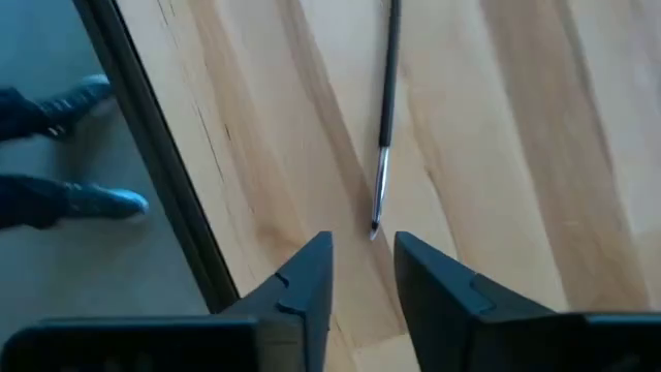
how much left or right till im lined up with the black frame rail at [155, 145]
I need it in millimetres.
left: 117
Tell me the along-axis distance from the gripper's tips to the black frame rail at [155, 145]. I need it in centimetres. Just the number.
9.6
